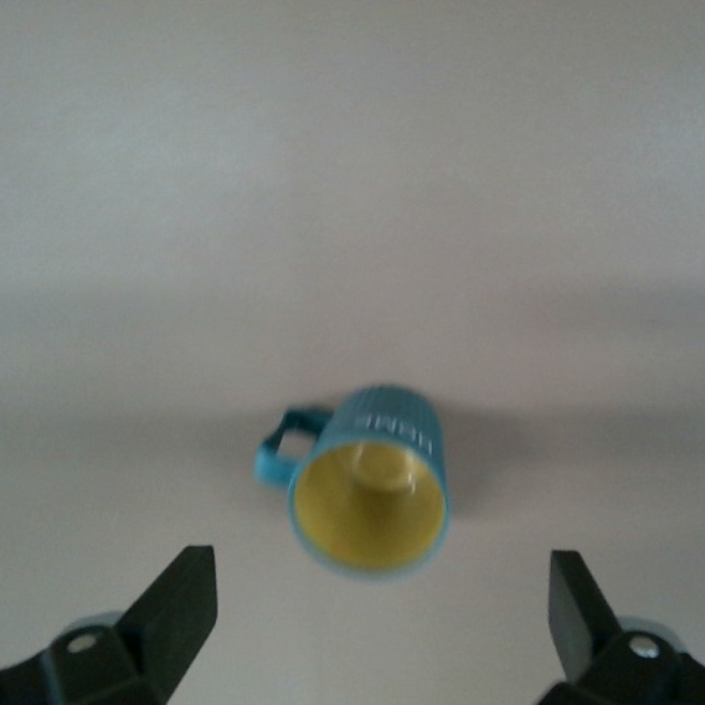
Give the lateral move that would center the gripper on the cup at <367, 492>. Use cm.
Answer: 2.5 cm left
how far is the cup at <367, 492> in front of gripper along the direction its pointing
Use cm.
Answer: 20.7 cm
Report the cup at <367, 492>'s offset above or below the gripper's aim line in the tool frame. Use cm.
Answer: 5.6 cm down
